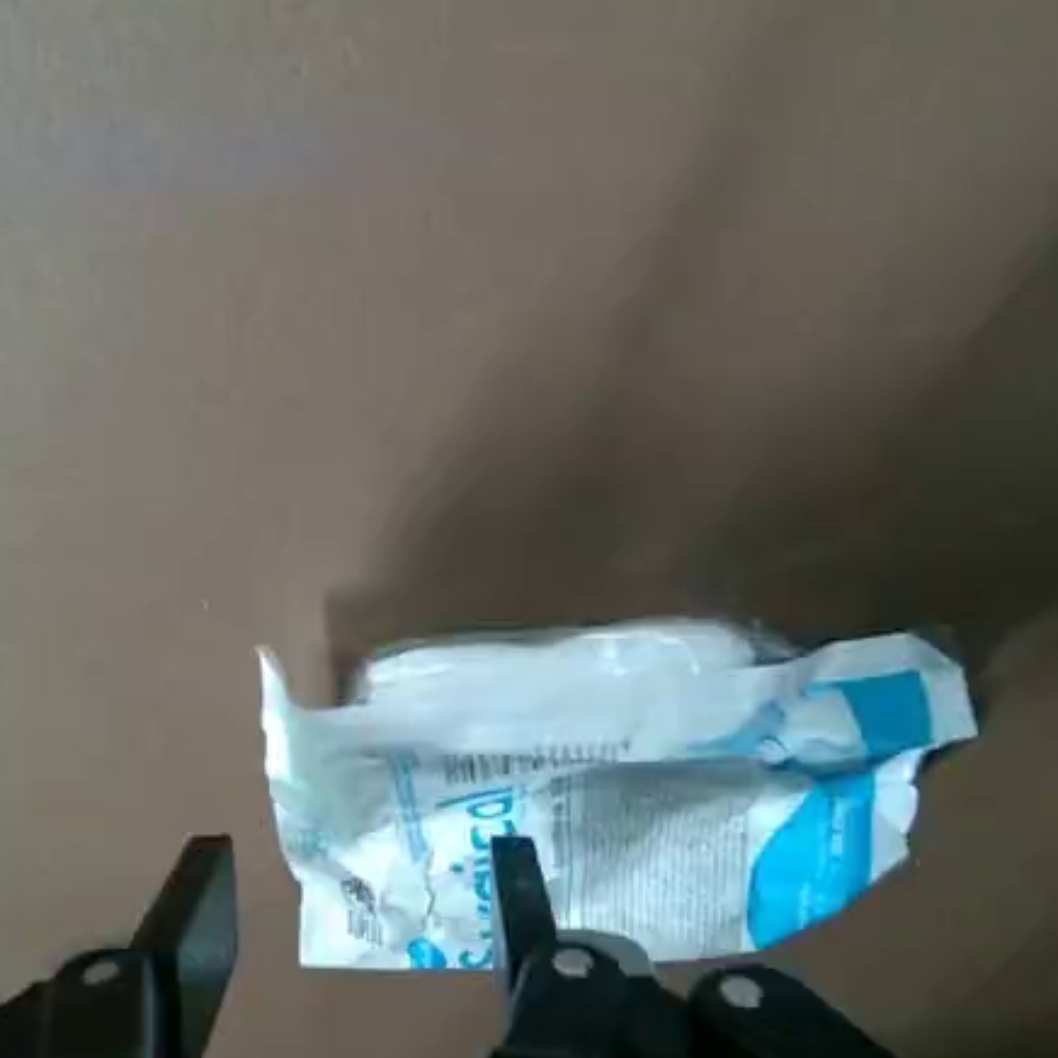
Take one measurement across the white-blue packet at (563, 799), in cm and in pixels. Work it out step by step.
Actual size ≈ 10.8 cm
Edge pixels: (275, 820), (919, 774)
Apparent size = √((919 − 275)² + (820 − 774)²) = 646 px
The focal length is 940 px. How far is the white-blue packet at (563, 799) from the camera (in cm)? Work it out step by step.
Distance from the camera = focal length × actual size / apparent size = 940 × 10.8 / 646 = 15.7 cm
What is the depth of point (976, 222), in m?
0.11
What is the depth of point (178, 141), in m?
0.10
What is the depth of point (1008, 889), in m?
0.22
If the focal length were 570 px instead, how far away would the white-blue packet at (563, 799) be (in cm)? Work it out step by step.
Distance from the camera = focal length × actual size / apparent size = 570 × 10.8 / 646 = 9.5 cm
